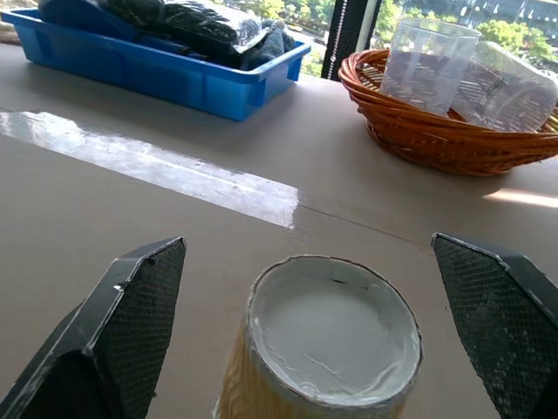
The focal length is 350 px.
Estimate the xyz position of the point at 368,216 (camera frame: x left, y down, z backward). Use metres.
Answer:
(-0.078, 0.003, -0.287)

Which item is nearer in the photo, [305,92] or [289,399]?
[289,399]

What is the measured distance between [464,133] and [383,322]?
0.254m

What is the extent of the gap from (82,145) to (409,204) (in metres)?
0.302

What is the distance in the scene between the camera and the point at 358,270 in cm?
12.3

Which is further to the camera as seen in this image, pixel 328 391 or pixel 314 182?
pixel 314 182

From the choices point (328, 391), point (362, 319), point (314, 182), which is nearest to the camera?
point (328, 391)

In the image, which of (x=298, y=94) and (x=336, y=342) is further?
(x=298, y=94)

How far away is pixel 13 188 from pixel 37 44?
28.0cm

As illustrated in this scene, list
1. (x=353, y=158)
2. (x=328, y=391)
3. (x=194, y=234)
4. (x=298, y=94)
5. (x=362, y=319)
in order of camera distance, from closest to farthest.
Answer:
(x=328, y=391) < (x=362, y=319) < (x=194, y=234) < (x=353, y=158) < (x=298, y=94)

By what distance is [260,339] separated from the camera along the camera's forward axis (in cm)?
9.6

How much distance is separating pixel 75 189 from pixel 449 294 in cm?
26.3

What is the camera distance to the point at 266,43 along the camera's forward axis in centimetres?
45.4

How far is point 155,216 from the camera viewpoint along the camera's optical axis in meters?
0.250

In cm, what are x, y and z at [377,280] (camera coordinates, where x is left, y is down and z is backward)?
(-3.6, 2.4, -12.0)

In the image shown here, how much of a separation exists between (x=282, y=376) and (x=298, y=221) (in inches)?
7.28

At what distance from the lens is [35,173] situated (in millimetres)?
267

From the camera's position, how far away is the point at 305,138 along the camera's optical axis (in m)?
0.389

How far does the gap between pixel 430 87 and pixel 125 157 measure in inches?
12.97

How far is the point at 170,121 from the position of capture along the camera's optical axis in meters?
0.372

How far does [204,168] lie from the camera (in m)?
0.308

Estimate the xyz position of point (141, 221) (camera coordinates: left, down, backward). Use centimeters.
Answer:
(9.4, 0.6, -24.2)

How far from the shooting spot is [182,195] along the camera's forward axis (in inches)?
10.73
